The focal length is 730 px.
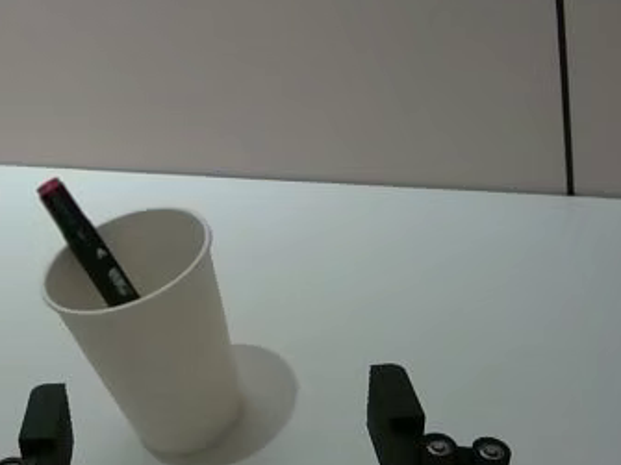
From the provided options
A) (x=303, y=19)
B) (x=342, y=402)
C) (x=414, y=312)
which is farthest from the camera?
(x=303, y=19)

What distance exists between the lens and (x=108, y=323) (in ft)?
1.078

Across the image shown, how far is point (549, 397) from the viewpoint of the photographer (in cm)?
38.7

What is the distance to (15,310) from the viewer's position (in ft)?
1.733

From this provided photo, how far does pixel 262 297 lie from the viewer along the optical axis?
0.489m

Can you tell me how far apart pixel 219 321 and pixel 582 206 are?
26.0 centimetres

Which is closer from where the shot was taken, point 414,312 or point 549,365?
point 549,365

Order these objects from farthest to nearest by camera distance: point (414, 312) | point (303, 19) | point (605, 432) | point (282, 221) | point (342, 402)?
point (282, 221) → point (303, 19) → point (414, 312) → point (342, 402) → point (605, 432)

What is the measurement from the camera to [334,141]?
0.554 meters

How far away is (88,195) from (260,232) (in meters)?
0.200

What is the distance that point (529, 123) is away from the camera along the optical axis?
0.484m

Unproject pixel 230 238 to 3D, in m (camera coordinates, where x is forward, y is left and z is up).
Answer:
(0.556, 0.061, -0.004)

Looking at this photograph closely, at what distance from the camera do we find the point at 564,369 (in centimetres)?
39.9

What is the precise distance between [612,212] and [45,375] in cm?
37.9

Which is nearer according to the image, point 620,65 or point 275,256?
point 620,65

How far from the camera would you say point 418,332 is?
43.6cm

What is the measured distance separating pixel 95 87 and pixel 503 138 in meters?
0.347

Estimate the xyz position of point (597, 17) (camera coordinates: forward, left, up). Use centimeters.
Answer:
(43.0, -16.1, 12.2)

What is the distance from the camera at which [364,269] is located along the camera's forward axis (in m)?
0.491

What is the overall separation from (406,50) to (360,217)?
124mm

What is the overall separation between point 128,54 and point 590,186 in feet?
1.181

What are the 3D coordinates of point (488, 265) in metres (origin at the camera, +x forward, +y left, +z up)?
(0.471, -0.107, -0.020)

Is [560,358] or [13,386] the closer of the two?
[560,358]
